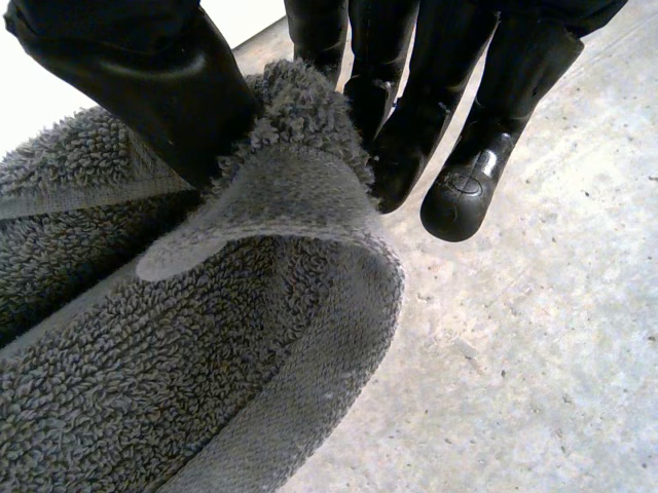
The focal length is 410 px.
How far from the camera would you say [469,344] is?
0.731 metres

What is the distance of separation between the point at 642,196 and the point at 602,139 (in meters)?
0.137

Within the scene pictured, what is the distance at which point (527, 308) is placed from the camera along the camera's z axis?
2.412ft

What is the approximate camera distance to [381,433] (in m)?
0.708

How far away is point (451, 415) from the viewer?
70.1cm

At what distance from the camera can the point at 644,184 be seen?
0.774 meters

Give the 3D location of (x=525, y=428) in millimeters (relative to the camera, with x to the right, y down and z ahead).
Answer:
(339, 315, 679)

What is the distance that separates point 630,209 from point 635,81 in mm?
295

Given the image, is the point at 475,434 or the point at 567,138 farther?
the point at 567,138

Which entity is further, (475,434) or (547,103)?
(547,103)

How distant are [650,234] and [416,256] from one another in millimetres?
429

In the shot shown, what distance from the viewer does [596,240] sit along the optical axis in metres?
0.754

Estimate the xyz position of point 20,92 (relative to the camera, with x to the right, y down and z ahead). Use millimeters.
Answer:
(-610, -301, 802)

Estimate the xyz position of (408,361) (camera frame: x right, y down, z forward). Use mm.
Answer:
(152, 215, 738)

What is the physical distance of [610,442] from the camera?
25.81 inches

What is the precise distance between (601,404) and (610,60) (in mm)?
711

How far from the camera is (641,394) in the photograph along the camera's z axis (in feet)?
2.194

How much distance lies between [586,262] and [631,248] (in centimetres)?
8.6

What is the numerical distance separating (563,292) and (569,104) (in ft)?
1.337

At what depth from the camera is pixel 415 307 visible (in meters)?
0.765
